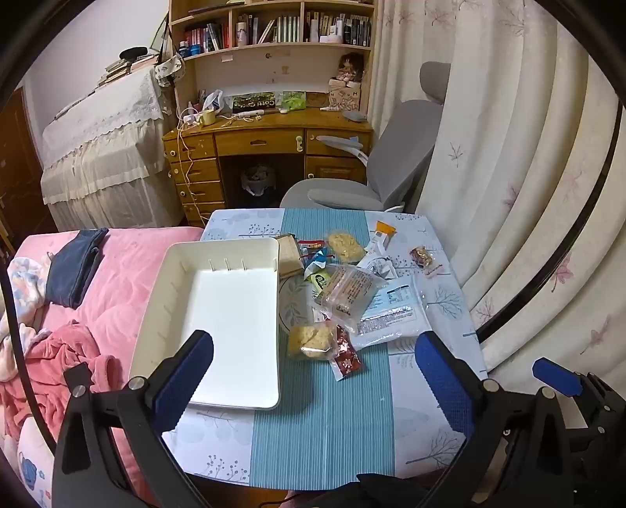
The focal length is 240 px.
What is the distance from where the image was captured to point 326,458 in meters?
0.29

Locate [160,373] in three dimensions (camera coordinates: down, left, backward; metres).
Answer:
(0.042, 0.058, -0.072)

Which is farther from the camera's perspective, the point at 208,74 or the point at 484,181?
the point at 208,74

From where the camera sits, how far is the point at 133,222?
1359 mm

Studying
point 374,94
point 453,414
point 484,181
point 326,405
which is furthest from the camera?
point 374,94

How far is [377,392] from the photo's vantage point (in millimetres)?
361

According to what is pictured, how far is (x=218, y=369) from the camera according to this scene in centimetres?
37.8

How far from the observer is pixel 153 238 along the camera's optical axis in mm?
769

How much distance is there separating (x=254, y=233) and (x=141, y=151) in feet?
3.65

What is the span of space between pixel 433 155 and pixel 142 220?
1.71 metres

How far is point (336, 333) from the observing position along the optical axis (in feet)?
1.32

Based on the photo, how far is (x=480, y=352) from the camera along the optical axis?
0.40 meters

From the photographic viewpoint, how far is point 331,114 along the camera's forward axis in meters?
1.22

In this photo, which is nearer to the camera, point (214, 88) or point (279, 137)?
point (279, 137)

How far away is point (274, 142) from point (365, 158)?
18.85 inches

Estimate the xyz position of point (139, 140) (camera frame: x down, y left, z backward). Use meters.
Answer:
(-0.726, 1.000, -0.990)

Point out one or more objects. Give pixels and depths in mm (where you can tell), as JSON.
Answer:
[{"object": "pink bed", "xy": [117, 274], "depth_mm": 662}, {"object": "grey chair", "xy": [375, 184]}, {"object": "curtain", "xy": [508, 195], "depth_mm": 330}, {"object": "yellow cracker pack", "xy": [311, 340], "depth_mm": 388}, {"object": "table", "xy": [320, 430], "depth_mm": 319}, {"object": "white bin", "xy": [219, 281], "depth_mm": 501}]

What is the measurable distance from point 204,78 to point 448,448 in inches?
83.86
